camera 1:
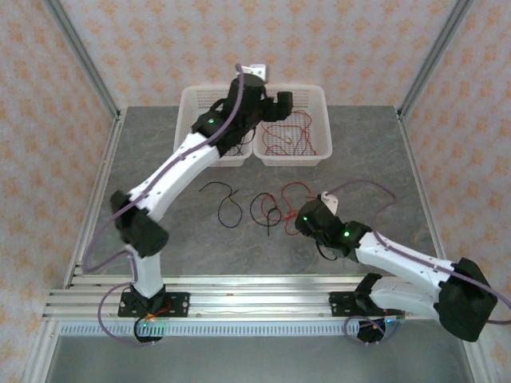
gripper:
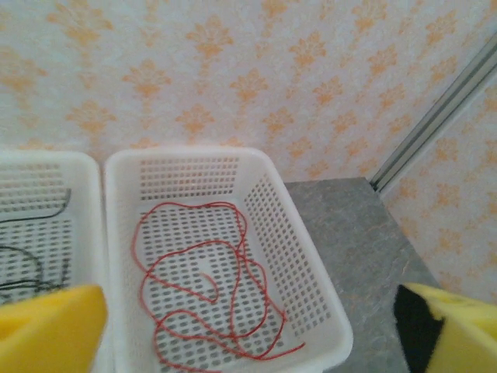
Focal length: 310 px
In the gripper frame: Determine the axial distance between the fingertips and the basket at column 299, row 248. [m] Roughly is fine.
0.29 m.
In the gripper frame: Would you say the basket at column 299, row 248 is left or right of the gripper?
Right.
